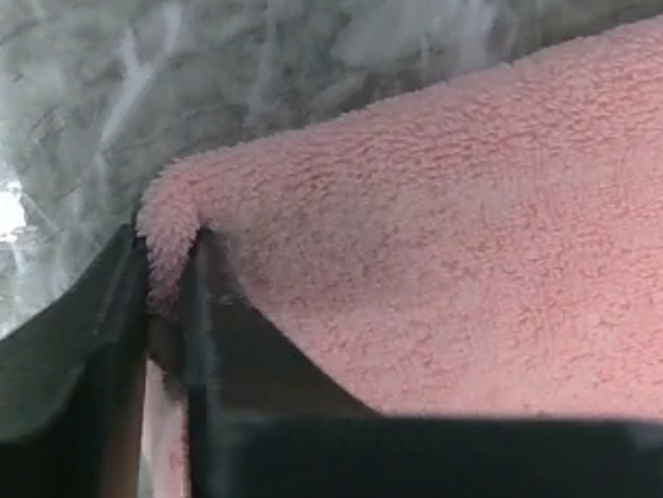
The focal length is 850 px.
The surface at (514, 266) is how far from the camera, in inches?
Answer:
6.3 in
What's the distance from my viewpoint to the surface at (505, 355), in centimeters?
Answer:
17.0 cm
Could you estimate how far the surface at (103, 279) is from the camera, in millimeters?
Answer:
113 mm
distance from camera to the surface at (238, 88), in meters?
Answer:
0.139 m
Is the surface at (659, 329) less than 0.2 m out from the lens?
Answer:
yep
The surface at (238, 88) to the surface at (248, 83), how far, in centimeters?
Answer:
0.2 cm
